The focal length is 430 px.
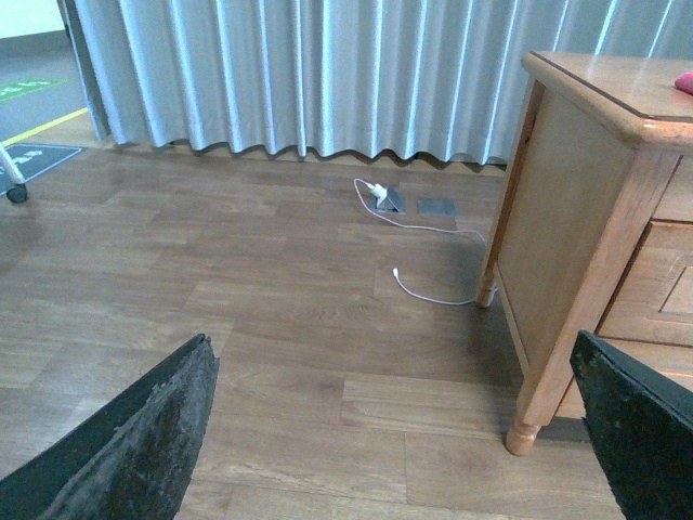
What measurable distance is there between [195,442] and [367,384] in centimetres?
73.2

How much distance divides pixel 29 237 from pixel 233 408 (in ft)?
2.788

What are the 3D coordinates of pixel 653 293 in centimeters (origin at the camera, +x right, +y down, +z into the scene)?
(33.4, 2.9, 46.4)

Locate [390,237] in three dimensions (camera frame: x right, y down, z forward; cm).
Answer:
(12.6, -8.1, 124.2)

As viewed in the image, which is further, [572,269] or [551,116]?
[551,116]

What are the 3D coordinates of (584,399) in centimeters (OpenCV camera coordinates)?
(5.2, 2.9, 9.4)

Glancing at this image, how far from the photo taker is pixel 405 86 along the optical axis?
1.546 m

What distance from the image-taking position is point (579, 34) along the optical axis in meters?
1.390

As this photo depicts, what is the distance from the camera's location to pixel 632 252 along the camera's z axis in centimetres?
44.7

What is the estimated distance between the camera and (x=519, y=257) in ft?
2.460

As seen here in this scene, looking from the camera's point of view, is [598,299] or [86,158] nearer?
[598,299]

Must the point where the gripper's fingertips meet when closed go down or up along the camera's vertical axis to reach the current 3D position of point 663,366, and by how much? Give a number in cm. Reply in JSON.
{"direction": "down", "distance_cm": 10.4}

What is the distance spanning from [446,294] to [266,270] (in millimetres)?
444

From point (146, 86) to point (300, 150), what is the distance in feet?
1.943

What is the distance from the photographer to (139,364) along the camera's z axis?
817mm

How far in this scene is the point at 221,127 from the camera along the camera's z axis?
1.671 metres

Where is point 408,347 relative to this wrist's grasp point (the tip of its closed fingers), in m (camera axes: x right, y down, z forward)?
(0.117, 0.147, 0.780)

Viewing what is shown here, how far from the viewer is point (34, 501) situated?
56 millimetres

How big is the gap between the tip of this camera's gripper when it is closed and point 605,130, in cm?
45.3

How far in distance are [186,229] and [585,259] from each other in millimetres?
1053

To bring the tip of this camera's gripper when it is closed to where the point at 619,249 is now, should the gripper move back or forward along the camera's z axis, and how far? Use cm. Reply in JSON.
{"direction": "forward", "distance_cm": 33.5}

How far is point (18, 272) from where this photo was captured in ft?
3.391

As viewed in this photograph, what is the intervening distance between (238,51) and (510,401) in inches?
55.10

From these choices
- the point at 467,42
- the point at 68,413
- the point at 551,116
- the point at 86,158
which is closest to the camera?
the point at 551,116

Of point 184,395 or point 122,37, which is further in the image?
point 122,37

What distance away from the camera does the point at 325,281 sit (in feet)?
3.471

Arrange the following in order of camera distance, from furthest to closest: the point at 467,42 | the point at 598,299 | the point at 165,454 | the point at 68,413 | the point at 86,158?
the point at 86,158 → the point at 467,42 → the point at 68,413 → the point at 598,299 → the point at 165,454
